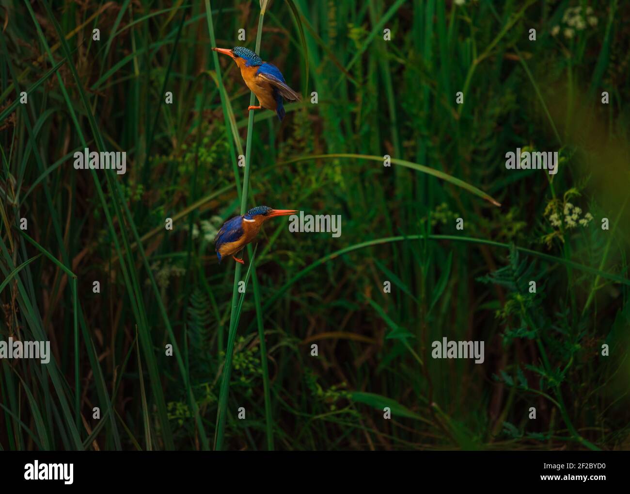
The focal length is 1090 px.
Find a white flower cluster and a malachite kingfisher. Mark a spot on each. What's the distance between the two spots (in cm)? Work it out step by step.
White flower cluster: at (575, 21), depth ≈ 165.2 cm
Malachite kingfisher: at (261, 79), depth ≈ 122.1 cm
Difference in the image plane ≈ 47.9 cm
Depth difference = 165.2 − 122.1 = 43.1 cm
Total distance = √(difference in the image plane² + depth difference²) = √(47.9² + 43.1²) = 64.4 cm
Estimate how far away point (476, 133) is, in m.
1.622
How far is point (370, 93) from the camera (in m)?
1.628
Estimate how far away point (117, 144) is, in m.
1.584
